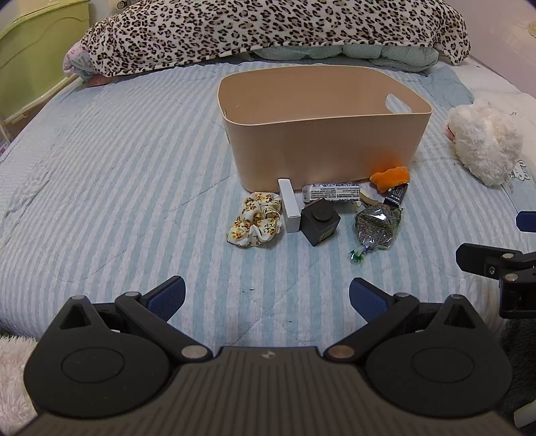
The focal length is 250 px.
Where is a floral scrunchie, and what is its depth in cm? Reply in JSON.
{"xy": [256, 219], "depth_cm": 28.4}
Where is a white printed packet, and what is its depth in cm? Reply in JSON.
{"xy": [331, 192], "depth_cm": 27.8}
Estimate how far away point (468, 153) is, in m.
0.324
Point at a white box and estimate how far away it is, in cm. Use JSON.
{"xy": [288, 209], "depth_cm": 27.5}
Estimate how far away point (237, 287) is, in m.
0.252
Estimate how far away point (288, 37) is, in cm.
61.4
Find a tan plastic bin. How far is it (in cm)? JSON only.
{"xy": [321, 147], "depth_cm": 27.4}
